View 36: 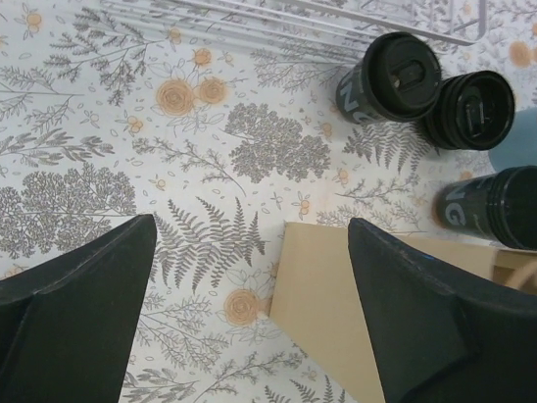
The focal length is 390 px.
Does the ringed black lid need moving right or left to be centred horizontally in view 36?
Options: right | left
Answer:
left
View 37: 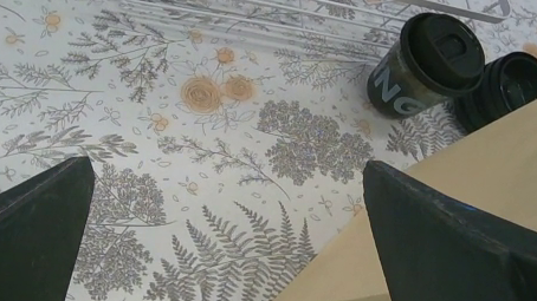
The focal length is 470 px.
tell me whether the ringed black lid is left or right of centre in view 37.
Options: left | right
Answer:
right
